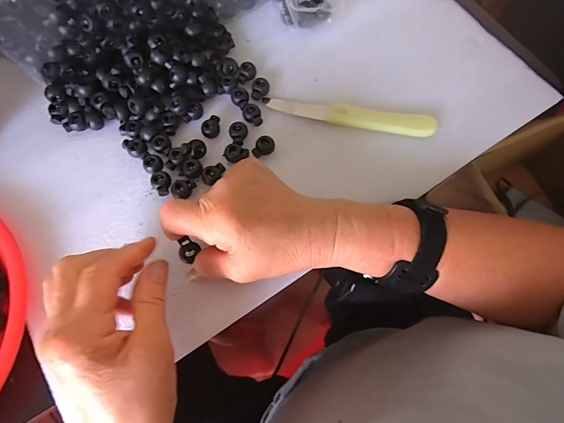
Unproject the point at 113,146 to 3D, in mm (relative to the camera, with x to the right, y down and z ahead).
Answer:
(-163, -63, 333)

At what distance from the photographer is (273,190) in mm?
251

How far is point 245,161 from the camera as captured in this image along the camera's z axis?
25.5 cm

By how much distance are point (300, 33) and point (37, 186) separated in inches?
11.94

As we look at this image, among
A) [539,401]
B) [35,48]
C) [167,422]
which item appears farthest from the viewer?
[35,48]

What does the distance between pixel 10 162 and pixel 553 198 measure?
0.79 metres

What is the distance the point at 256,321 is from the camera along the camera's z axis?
0.96 meters

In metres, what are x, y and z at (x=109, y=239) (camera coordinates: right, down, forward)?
(-0.151, 0.025, 0.301)

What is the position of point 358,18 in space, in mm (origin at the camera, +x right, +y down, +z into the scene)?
(84, -213, 379)

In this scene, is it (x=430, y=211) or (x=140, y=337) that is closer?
(x=140, y=337)

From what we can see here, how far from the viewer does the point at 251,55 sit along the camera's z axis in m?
0.36

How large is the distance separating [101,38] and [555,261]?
42.3cm

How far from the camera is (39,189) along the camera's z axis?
31.7cm

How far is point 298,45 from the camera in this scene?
1.210 feet

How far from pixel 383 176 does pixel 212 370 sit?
483mm

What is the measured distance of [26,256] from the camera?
28.6 centimetres

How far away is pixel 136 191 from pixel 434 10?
0.37m

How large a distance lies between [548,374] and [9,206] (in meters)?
0.42

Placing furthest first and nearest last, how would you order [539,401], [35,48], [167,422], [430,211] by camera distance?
[35,48] → [430,211] → [167,422] → [539,401]

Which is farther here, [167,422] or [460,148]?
[460,148]

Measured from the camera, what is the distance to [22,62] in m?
0.30

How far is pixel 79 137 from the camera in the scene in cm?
33.7

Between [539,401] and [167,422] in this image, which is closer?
[539,401]
